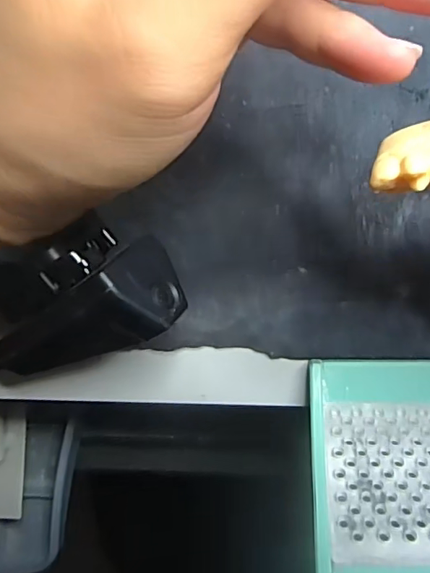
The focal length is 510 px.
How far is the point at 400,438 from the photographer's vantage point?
192 millimetres

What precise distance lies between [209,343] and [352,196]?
0.282 feet

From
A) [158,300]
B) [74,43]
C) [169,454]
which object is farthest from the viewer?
[169,454]

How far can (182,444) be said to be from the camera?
1.147ft

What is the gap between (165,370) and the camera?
8.89 inches

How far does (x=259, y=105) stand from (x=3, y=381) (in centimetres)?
16.1

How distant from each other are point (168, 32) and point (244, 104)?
11.9cm

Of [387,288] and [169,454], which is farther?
[169,454]

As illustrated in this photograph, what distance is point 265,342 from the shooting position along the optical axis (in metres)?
0.214

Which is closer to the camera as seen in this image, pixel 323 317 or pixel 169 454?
pixel 323 317

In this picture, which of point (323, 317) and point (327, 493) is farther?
point (323, 317)

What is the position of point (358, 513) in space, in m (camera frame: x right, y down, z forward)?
(0.050, 0.080, 0.174)

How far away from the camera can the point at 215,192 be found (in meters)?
0.216

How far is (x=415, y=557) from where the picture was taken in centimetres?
16.0

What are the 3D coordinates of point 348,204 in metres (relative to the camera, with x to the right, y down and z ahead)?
(0.056, -0.034, 0.207)

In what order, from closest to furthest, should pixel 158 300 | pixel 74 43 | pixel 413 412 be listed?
pixel 74 43 < pixel 158 300 < pixel 413 412

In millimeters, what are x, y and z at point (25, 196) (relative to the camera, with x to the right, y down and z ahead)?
(-43, -21, 127)

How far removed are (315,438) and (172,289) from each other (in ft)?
0.260

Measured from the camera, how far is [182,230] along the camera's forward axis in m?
0.218

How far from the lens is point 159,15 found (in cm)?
9.7

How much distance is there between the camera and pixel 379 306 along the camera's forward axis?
0.685ft

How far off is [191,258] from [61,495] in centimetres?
18.3
